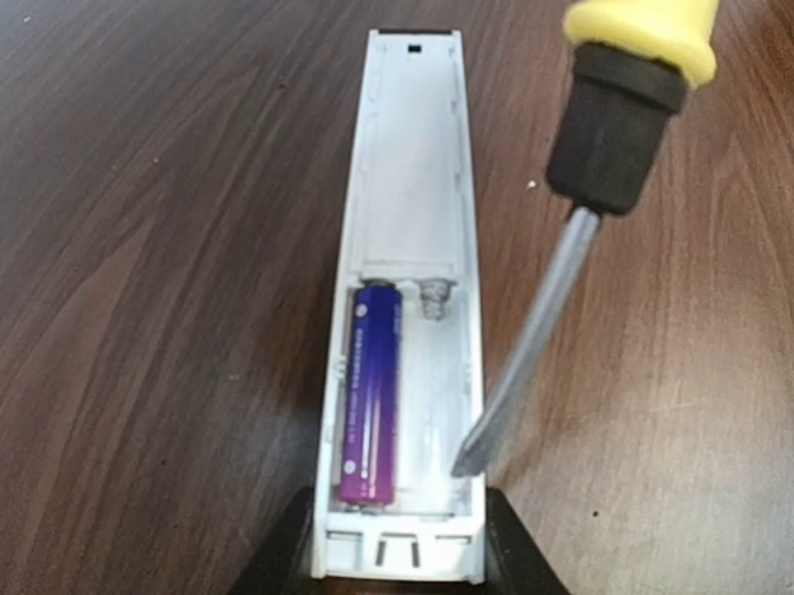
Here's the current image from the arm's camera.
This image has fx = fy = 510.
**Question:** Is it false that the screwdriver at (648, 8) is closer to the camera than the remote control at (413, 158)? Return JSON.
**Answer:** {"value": "no"}

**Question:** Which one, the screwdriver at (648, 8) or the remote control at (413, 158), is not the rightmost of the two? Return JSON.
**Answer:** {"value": "the remote control"}

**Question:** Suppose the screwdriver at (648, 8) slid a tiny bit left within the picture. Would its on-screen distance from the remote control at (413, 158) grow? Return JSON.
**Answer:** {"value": "no"}

